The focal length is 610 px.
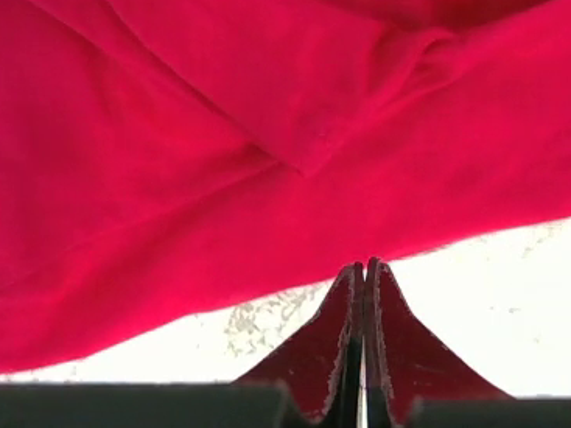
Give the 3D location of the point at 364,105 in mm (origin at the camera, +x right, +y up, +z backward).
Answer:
(27, 37, -207)

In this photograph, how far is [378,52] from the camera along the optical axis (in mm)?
203

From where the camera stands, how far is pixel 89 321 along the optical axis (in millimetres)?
222

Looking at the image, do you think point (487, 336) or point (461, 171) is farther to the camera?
point (487, 336)

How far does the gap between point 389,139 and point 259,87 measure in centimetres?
4.9

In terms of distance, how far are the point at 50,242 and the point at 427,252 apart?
0.438 ft

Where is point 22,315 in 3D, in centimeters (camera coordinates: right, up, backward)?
(-8.7, -3.4, -21.8)

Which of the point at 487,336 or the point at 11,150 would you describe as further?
the point at 487,336

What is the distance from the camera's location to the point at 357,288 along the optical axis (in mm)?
124

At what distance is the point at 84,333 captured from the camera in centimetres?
22.1

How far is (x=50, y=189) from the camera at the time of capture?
206mm

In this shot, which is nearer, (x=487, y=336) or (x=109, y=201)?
(x=109, y=201)

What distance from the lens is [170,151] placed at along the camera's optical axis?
20.7 centimetres

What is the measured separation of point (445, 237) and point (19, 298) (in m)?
0.150

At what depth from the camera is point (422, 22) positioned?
7.95 inches

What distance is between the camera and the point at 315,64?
202 millimetres

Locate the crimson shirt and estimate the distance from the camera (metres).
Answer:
(332, 61), 0.202 metres

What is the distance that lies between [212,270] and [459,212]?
93 mm
